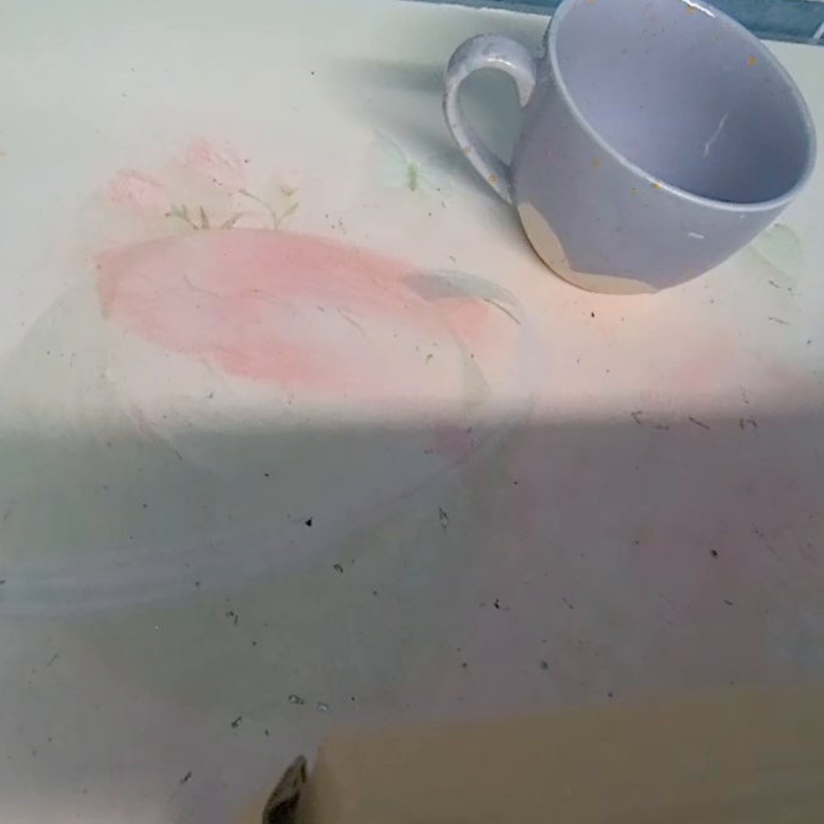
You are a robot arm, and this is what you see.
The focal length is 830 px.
<question>Ignore everything else; how wide is the cup in cm? No need to be exact. Return JSON.</question>
<answer>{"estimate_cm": 12}</answer>
